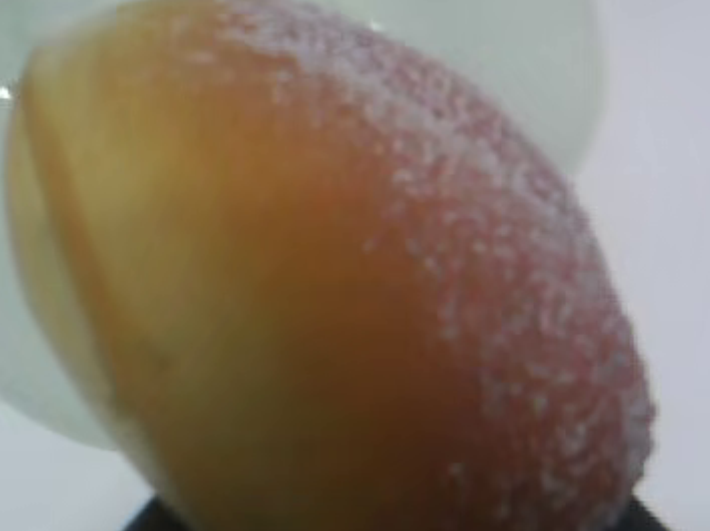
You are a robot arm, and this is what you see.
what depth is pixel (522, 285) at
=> 8.4 centimetres
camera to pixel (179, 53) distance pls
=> 8.7 centimetres
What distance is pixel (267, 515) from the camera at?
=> 8.3 centimetres
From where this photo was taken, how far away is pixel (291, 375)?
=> 8.0 centimetres
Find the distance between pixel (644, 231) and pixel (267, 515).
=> 23.7 centimetres
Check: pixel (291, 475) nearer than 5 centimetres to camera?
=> No
